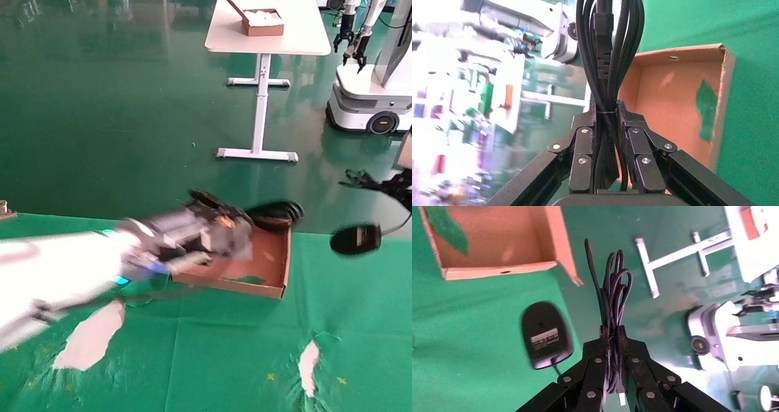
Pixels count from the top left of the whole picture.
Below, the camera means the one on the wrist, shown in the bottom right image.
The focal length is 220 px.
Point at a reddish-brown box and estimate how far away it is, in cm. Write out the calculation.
Pixel: (499, 236)
Edges: (431, 246), (569, 246)
Apparent size = 569 - 431 = 138 px
True size ≈ 22.1 cm
Depth = focal length · true size / apparent size = 220 · 22.1 / 138 = 35.2 cm
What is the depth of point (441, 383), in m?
0.31
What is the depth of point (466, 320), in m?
0.34
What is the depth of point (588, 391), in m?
0.09
